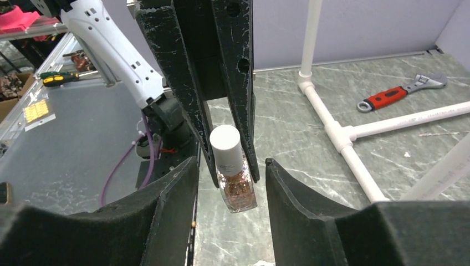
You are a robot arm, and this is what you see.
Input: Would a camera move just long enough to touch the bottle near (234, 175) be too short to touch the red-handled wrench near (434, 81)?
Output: yes
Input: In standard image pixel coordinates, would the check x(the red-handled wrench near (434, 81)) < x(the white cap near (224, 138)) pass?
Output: no
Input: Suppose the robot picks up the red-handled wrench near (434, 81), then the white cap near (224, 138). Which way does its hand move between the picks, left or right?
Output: left
